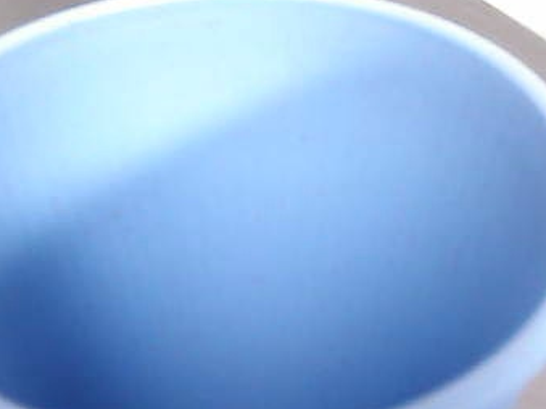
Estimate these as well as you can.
Could you work out the distance between the light blue cup at pixel <226, 279> and the spot at pixel <216, 66>? Give it in centimetres. Answer in JSON.

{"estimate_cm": 4}

Could you work out the distance between the spot at pixel <472, 87> and the spot at pixel <247, 5>? Give it in centimetres. Answer in JSON.

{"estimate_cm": 3}

Could you work out the distance between the spot at pixel <213, 42> and the spot at pixel <514, 227>? Give it in centimetres. Answer in JSON.

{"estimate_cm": 5}

